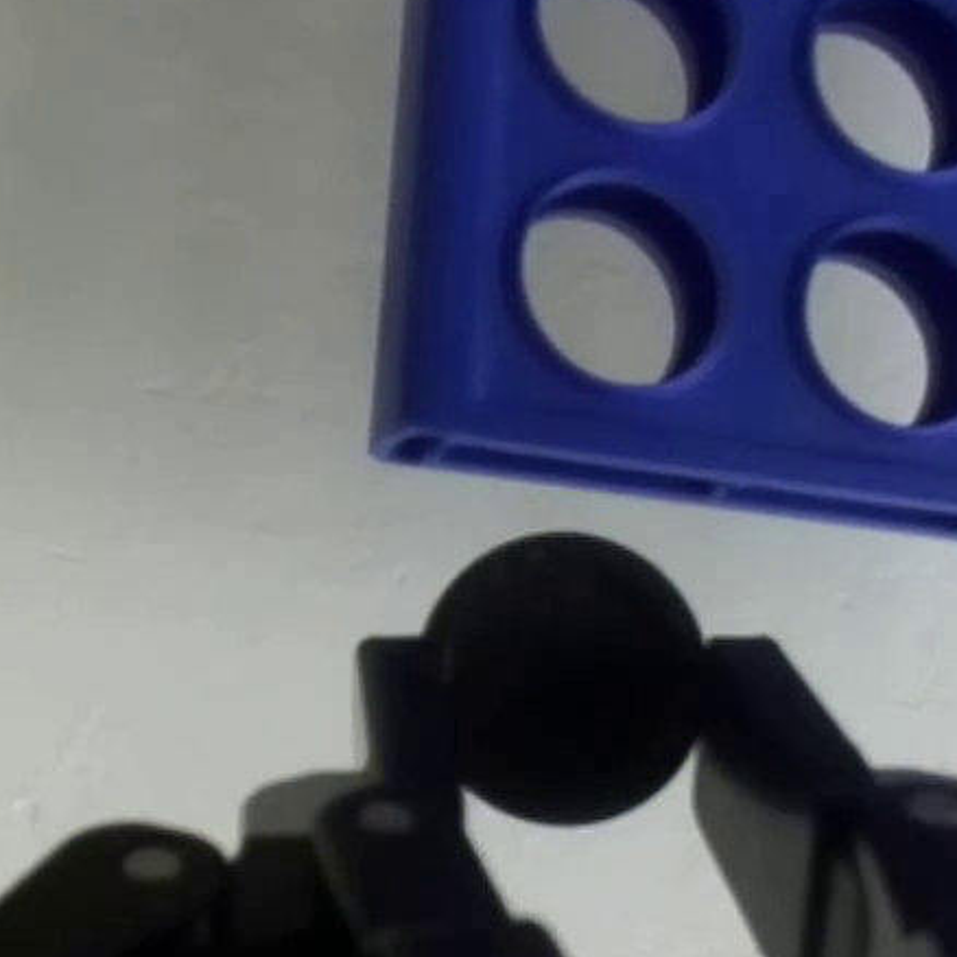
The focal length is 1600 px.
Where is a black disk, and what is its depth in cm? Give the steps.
Position in the image: (564, 678)
Edges: (542, 533), (602, 820)
Size in the image = √((602 − 542)² + (820 − 533)²) = 293 px
Physical size ≈ 3.1 cm
Distance = focal length × physical size ÷ size in the image = 1600 × 3.1 ÷ 293 = 16.9 cm
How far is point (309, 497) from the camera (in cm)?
29.7
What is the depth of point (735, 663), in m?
0.16
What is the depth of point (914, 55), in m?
0.20
